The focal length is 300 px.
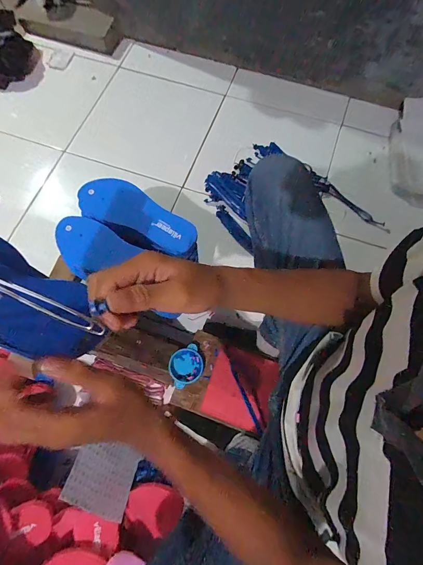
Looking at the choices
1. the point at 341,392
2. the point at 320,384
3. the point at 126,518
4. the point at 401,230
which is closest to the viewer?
the point at 341,392

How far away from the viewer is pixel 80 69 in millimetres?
1015

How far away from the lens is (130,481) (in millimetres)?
584

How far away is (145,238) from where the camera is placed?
0.556 meters

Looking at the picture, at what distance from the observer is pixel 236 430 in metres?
0.612

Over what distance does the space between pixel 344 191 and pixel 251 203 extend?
10.74 inches

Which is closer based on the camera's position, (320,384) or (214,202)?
(320,384)

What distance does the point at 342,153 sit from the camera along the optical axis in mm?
932

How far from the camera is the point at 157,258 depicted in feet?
0.892

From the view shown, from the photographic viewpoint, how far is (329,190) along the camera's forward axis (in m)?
0.847

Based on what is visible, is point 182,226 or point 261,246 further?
point 261,246

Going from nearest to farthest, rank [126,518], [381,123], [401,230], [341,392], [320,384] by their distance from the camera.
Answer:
1. [341,392]
2. [320,384]
3. [126,518]
4. [401,230]
5. [381,123]

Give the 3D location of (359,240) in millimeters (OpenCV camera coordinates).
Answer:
(402, -113, 826)

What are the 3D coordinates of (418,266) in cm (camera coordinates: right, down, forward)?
(20.1, -1.5, 29.6)

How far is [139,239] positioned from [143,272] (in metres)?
0.312

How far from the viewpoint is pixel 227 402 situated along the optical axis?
613mm

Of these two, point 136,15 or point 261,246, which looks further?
point 136,15

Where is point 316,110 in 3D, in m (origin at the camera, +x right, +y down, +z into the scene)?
(0.335, -0.550, 0.974)

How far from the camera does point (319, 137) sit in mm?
966

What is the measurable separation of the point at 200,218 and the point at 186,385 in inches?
17.36

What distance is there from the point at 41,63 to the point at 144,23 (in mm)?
366

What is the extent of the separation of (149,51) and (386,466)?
1262 millimetres

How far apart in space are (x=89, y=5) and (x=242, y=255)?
0.959 m
